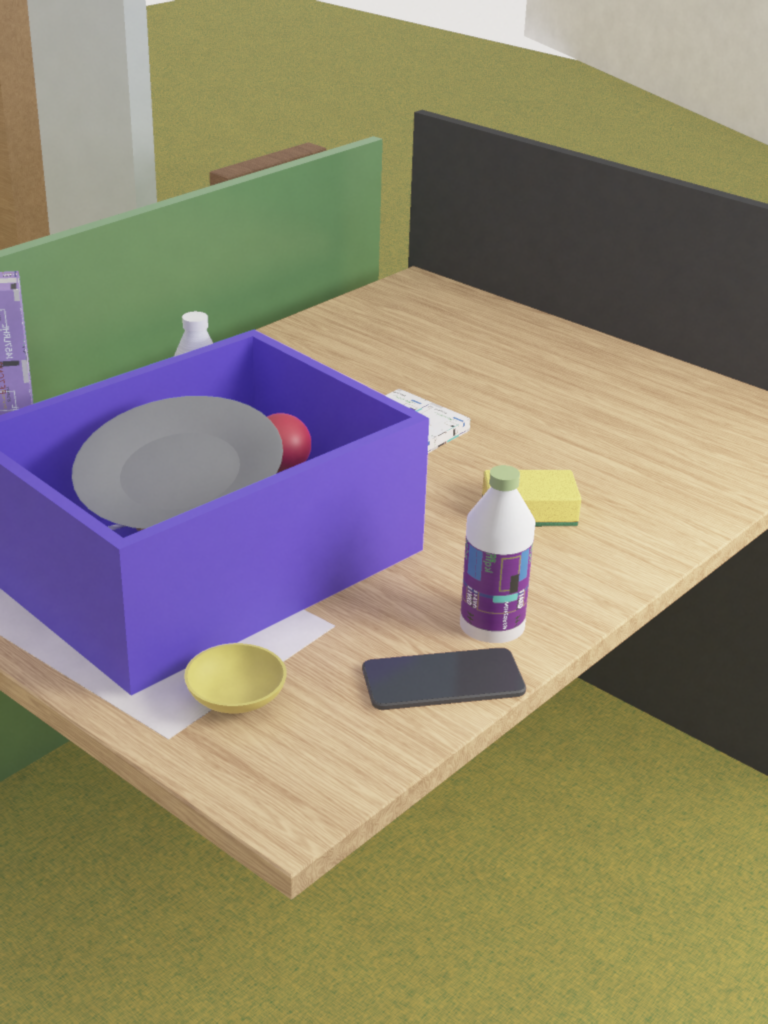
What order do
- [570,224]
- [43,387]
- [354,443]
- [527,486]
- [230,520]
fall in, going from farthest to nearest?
[570,224]
[43,387]
[527,486]
[354,443]
[230,520]

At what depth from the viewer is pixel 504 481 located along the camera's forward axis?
4.631 ft

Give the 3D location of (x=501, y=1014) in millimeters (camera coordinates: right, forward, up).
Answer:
(153, 1872, -656)

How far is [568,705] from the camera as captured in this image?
7.940 feet

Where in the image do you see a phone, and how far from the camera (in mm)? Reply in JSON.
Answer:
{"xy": [442, 678], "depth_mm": 1424}

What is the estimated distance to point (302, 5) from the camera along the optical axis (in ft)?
22.739

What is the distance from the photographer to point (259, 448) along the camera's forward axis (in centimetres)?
153.4

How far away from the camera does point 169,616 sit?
1.391m

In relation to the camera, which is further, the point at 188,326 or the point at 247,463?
the point at 188,326

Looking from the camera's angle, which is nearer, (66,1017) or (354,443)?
(354,443)

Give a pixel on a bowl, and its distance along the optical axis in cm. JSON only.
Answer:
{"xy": [235, 677], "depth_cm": 142.1}

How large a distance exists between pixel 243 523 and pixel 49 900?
0.874 m

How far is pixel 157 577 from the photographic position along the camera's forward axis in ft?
4.455

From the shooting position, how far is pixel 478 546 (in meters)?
1.439

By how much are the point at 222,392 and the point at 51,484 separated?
0.243 meters

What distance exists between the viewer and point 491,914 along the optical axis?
6.621 ft

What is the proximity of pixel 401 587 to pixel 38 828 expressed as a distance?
2.850 feet

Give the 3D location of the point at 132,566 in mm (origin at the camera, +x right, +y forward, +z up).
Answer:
(-233, 1329, -51)

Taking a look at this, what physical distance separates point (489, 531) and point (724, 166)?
12.774 feet
